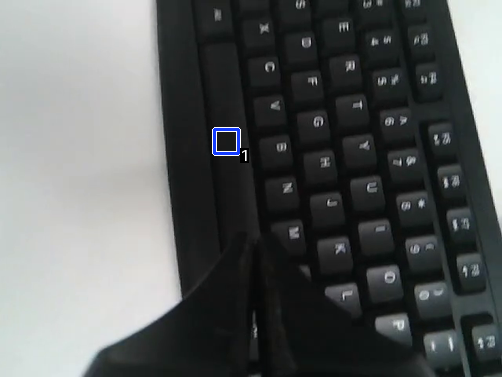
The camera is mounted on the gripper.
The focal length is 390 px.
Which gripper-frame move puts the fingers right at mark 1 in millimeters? left 12; up 26; forward 68
